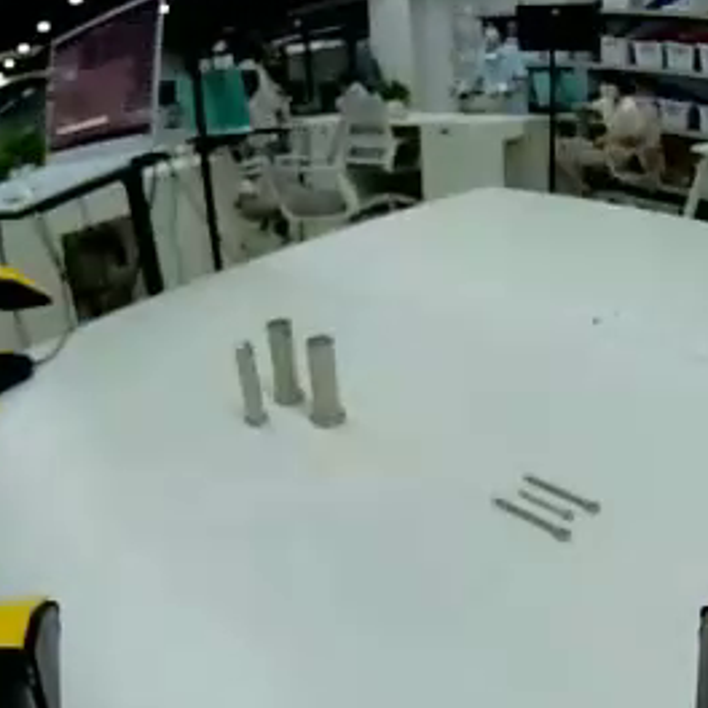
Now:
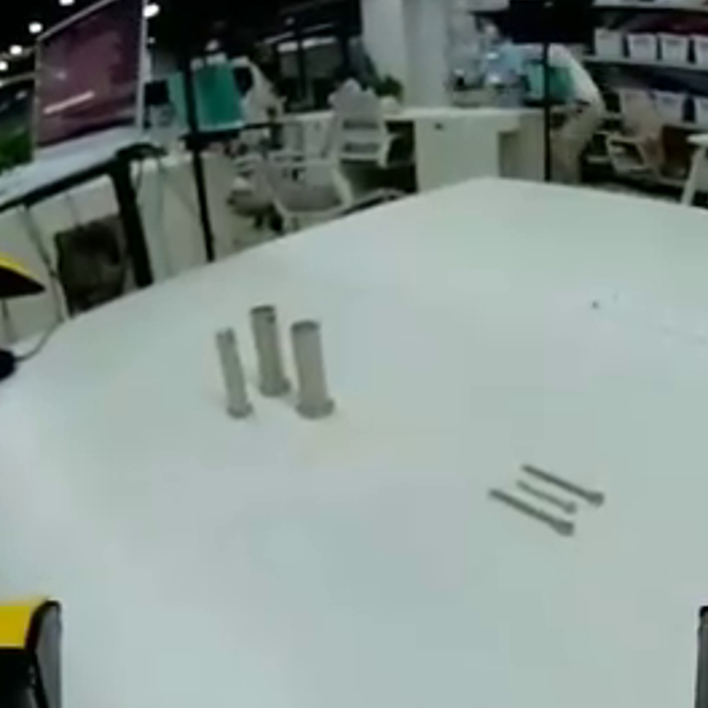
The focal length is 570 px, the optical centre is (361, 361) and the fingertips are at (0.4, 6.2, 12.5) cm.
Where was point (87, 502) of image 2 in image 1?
[104, 506]
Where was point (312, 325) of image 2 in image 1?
[326, 340]
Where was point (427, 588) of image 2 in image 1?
[435, 589]
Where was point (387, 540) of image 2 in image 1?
[397, 544]
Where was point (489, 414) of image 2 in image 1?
[492, 422]
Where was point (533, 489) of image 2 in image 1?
[534, 497]
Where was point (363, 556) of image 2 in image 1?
[374, 559]
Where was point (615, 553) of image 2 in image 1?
[613, 562]
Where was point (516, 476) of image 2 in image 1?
[518, 485]
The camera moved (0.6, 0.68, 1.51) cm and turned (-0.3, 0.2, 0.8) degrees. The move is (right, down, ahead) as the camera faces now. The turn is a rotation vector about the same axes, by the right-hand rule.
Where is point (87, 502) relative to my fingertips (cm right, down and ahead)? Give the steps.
In image 1: (104, 506)
Lens distortion: too large to triangulate
Estimated depth ≈ 31.6 cm
Right of the camera ≈ -17.0 cm
Down from the camera ≈ 8.8 cm
From the fingertips = (right, down, depth) - fingertips = (-17.0, 8.8, 31.6) - (0.4, 6.2, 12.5) = (-17.4, 2.6, 19.1) cm
Between the fingers? no
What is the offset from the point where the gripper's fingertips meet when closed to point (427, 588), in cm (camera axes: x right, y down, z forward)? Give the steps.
In image 1: (435, 589)
Lens distortion: too large to triangulate
Estimated depth ≈ 24.8 cm
Right of the camera ≈ 3.1 cm
Down from the camera ≈ 10.5 cm
From the fingertips = (right, down, depth) - fingertips = (3.1, 10.5, 24.8) - (0.4, 6.2, 12.5) = (2.7, 4.3, 12.3) cm
Between the fingers? no
